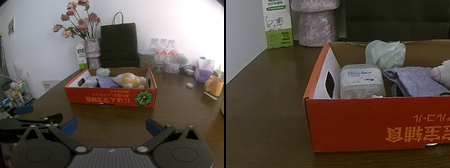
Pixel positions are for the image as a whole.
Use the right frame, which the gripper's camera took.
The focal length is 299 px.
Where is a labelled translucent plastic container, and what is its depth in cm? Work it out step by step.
Pixel: (362, 81)
Edges: (341, 82), (382, 80)
Apparent span = sqrt((382 - 341)^2 + (82 - 80)^2) = 41 px
True span: about 6.1 cm
Depth = focal length * true span / apparent span = 299 * 6.1 / 41 = 44.5 cm
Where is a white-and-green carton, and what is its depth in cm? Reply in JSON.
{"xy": [276, 5], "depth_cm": 71.4}
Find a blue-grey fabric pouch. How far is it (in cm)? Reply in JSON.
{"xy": [416, 81], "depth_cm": 41.4}
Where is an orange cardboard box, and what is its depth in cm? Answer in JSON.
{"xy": [434, 125], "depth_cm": 33.6}
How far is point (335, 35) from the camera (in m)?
0.769
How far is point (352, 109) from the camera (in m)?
0.321
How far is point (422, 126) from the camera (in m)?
0.337
